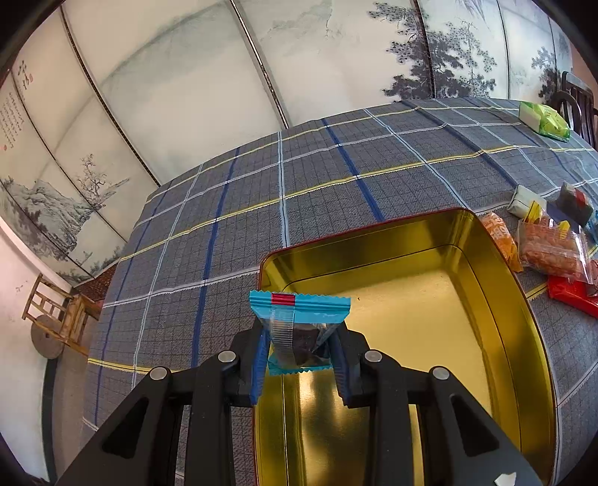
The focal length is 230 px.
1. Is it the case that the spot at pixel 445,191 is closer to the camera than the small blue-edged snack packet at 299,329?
nope
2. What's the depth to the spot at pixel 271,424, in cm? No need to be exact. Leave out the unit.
12
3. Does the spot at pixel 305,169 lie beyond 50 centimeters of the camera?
nope
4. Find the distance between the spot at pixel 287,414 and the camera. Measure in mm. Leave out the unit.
139
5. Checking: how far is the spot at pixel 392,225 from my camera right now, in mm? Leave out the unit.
162
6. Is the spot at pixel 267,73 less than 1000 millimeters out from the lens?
yep
